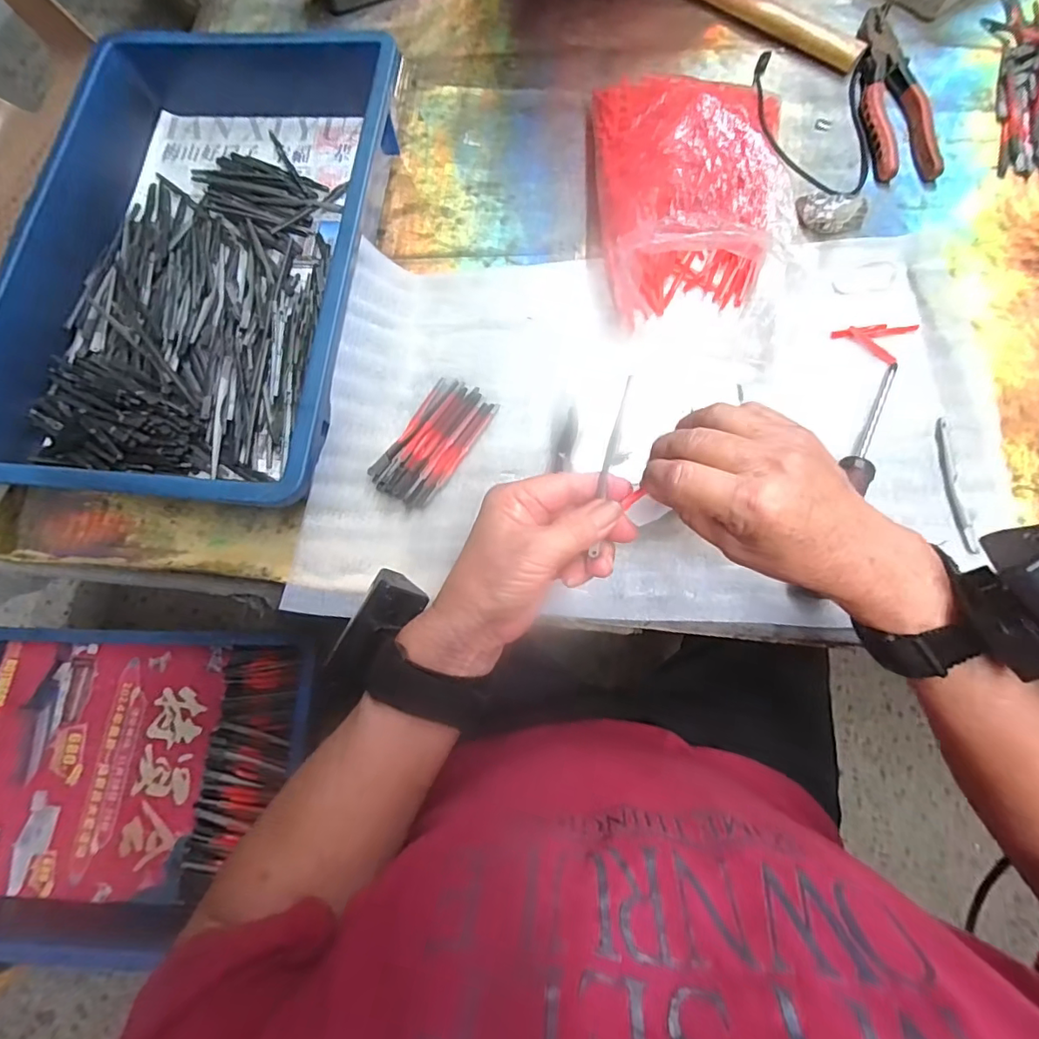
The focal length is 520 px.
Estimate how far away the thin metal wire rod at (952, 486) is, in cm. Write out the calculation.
Edge pixels: (937, 418), (972, 557)
Physical size across the view ≈ 10.7 cm
Size in pixels = √((972 - 937)² + (557 - 418)²) = 143 px
Distance = focal length × physical size / size in pixels = 520 × 10.7 / 143 = 38.9 cm
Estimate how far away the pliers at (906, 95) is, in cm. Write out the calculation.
Edge pixels: (869, 10), (940, 177)
Physical size across the view ≈ 17.2 cm
Size in pixels = √((940 - 869)² + (177 - 10)²) = 181 px
Distance = focal length × physical size / size in pixels = 520 × 17.2 / 181 = 49.4 cm
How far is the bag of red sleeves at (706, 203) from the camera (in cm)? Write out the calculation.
Edge pixels: (679, 76), (719, 354)
Physical size across the view ≈ 23.9 cm
Size in pixels = √((719 - 679)² + (354 - 76)²) = 281 px
Distance = focal length × physical size / size in pixels = 520 × 23.9 / 281 = 44.2 cm
